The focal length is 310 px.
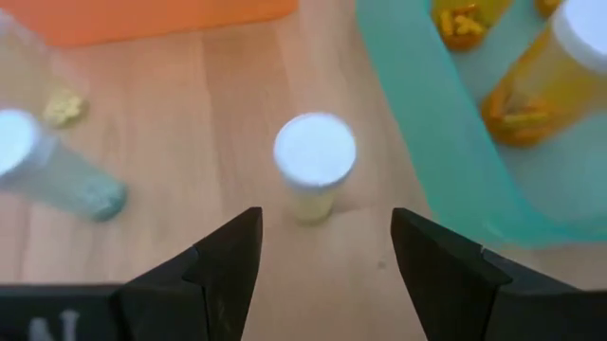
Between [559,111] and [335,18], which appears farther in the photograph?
[335,18]

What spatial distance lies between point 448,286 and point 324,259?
76mm

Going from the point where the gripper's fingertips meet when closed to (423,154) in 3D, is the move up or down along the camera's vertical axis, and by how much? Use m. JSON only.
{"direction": "up", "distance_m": 0.028}

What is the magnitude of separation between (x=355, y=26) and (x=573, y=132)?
0.474 feet

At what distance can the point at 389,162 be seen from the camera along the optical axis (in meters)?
0.164

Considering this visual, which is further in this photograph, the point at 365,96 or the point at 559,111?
the point at 365,96

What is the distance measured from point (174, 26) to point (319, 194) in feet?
0.522

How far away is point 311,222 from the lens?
0.151 metres

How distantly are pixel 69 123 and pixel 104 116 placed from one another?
0.76 inches

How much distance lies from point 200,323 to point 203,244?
22 mm

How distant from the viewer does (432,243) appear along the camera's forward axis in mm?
79

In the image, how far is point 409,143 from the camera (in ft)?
0.554

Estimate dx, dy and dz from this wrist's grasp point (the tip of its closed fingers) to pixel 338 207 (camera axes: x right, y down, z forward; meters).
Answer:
(0.007, 0.000, 0.045)

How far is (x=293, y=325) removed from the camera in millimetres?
134

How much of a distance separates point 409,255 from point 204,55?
0.558 ft

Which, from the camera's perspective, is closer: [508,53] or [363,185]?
[363,185]

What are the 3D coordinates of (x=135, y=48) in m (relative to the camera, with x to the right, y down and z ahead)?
(-0.108, -0.079, 0.195)

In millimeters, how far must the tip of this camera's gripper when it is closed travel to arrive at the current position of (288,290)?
50

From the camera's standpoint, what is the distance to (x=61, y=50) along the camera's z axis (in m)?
0.194

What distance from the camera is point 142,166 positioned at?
0.163 m

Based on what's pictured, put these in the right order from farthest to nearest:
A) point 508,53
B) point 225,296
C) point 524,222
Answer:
point 508,53 > point 524,222 > point 225,296

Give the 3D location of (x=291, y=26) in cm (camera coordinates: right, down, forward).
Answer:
(-0.8, -9.8, 20.4)

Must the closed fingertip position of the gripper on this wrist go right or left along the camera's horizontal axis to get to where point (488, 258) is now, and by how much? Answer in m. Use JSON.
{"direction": "right", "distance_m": 0.031}

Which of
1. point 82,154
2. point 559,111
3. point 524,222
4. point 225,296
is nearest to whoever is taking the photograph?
point 225,296

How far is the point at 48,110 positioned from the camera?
170mm

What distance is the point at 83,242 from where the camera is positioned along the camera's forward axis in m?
0.147

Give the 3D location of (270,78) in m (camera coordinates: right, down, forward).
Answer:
(-0.020, -0.057, 0.186)
